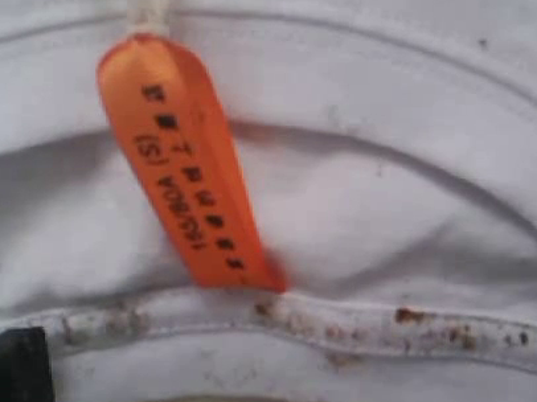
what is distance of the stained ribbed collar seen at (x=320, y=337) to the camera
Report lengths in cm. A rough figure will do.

Around 13 centimetres

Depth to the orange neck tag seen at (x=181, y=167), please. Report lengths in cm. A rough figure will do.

Around 11 centimetres

